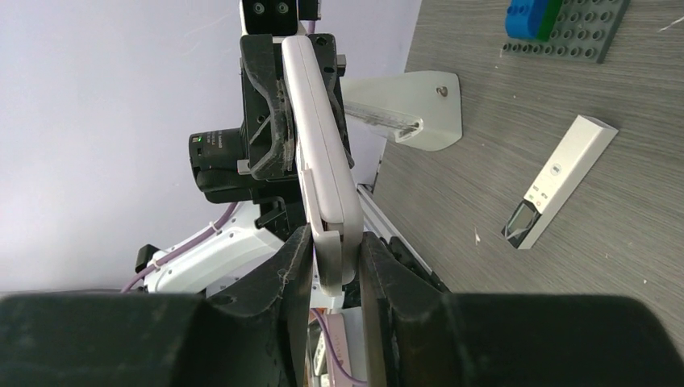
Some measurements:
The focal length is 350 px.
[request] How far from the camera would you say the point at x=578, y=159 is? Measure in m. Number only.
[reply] 0.326
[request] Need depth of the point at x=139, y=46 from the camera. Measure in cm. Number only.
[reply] 58.7
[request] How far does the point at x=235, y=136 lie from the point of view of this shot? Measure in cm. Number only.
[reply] 31.7
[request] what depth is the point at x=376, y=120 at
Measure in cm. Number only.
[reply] 50.9
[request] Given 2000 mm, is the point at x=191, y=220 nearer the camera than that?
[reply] Yes.
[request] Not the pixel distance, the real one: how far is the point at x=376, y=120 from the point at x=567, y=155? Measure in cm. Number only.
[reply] 25.2
